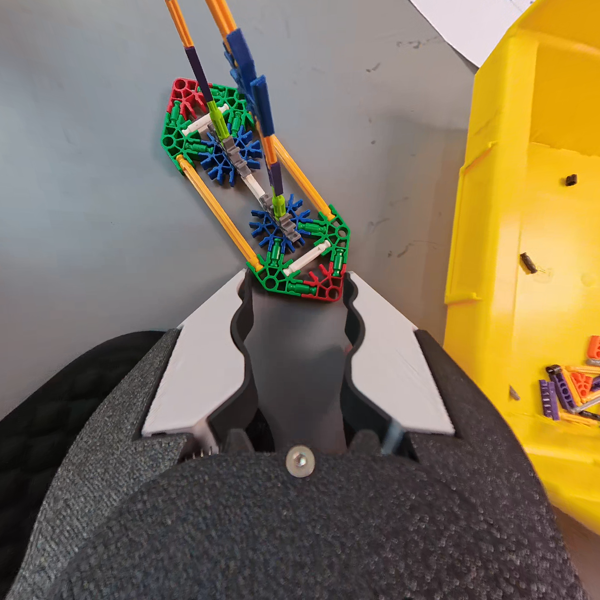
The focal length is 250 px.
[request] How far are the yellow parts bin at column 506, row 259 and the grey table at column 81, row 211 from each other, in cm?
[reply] Approx. 23.1 cm.
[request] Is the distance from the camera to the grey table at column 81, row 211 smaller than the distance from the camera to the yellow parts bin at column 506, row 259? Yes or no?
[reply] No.
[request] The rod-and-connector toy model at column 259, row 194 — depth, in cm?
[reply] Approx. 15.1 cm.
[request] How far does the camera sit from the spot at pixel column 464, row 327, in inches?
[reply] Approx. 4.6 in.
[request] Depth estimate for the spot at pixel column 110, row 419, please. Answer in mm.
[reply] Approx. 63 mm.
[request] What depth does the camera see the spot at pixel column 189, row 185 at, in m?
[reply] Approx. 0.160 m.
